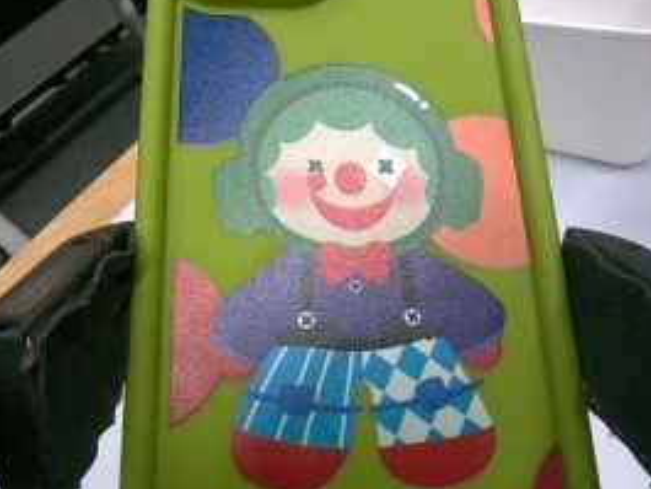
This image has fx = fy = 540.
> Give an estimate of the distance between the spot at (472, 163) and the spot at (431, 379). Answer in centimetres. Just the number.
3.7
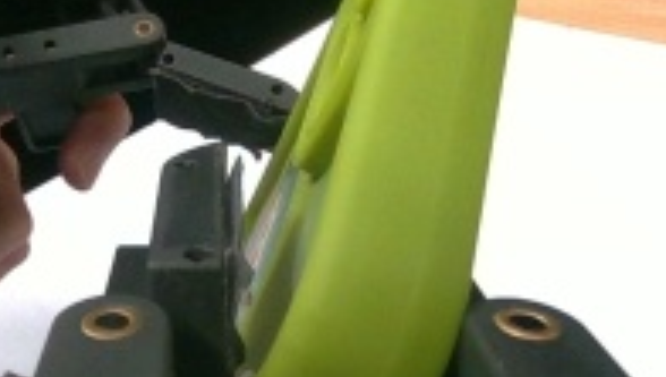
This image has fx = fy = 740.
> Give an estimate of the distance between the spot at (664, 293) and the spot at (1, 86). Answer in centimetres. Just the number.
28.1
